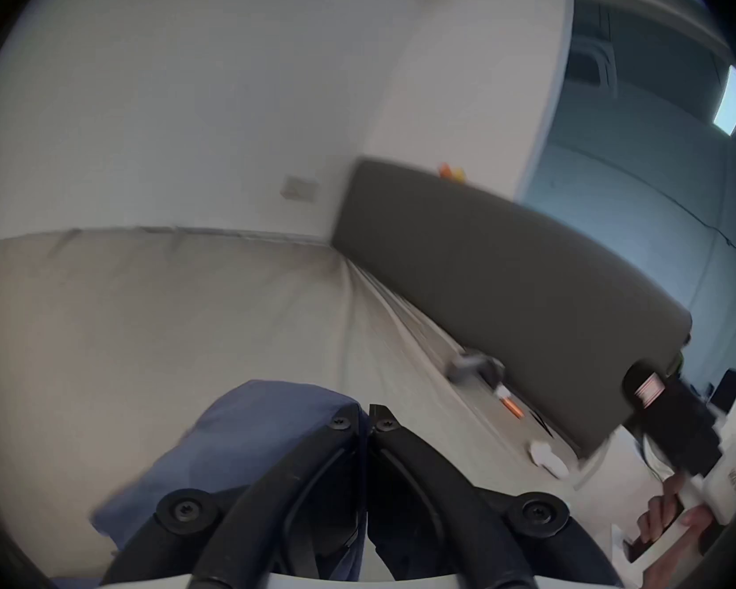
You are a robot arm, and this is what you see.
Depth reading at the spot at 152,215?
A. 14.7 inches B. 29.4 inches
B. 29.4 inches
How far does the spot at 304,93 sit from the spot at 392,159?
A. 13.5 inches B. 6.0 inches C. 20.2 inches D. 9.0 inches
C. 20.2 inches
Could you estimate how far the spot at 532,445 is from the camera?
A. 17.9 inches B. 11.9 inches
A. 17.9 inches
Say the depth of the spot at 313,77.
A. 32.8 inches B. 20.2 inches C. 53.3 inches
A. 32.8 inches
